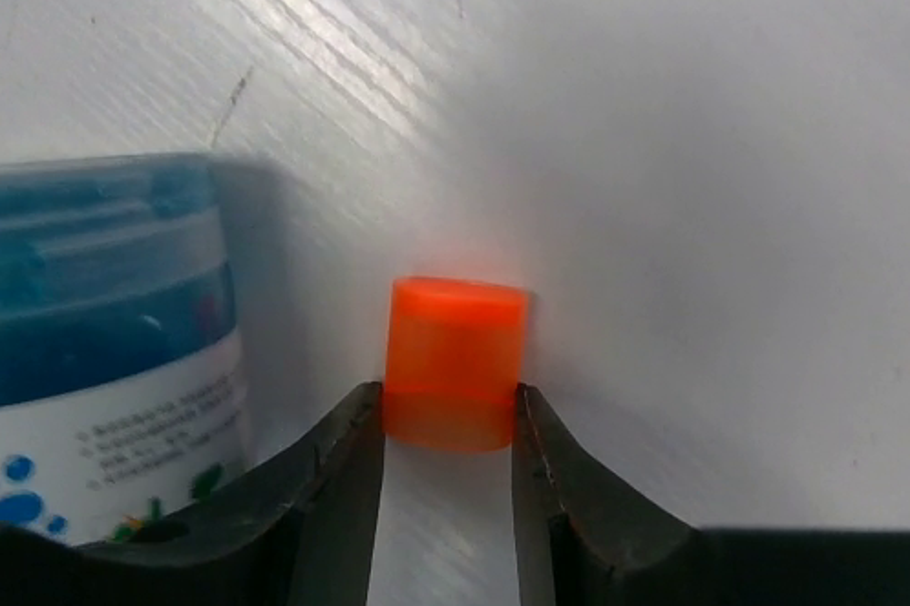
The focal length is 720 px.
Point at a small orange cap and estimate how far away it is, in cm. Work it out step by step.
Pixel: (455, 356)
Edge pixels: (447, 452), (463, 279)
Size in the image = √((463 − 447)² + (452 − 279)²) = 174 px
Real size ≈ 3.4 cm
Depth = focal length × real size / size in the image = 720 × 3.4 / 174 = 14.1 cm
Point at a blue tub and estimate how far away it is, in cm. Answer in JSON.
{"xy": [48, 334], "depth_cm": 9.3}
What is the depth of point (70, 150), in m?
0.14
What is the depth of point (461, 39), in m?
0.13
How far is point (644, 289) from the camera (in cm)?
14.4
